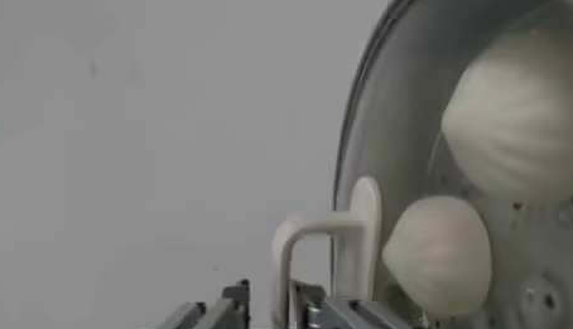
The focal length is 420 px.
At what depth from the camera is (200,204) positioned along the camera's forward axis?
47.2cm

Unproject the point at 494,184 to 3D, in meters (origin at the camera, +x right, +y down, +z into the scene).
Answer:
(0.089, 0.009, 0.189)

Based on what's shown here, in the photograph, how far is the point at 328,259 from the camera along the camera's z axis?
49.4 centimetres

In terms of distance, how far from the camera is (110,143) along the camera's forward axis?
1.494ft

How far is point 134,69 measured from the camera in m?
0.452

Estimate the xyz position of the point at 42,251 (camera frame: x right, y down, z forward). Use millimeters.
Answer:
(-288, 102, 456)

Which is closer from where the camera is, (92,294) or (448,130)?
(448,130)

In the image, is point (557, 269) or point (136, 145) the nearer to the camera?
point (557, 269)

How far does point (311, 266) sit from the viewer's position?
0.494 m

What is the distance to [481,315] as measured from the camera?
0.864 feet

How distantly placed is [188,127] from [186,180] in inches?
2.35

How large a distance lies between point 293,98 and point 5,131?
327 millimetres

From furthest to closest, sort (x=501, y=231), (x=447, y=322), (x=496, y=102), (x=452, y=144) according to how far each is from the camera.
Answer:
(x=447, y=322) → (x=501, y=231) → (x=452, y=144) → (x=496, y=102)

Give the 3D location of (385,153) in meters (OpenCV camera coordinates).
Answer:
(0.070, -0.007, 0.307)

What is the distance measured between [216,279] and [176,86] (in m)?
0.227

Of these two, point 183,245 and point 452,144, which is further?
point 183,245

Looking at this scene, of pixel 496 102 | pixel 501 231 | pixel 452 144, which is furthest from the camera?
pixel 501 231

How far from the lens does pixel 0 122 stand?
1.453 ft

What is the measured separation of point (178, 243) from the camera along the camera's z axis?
1.550 feet

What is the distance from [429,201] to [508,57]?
0.119 metres

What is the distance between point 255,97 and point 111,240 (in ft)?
0.767

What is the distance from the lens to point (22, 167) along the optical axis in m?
0.448

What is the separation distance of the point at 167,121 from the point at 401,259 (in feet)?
0.979
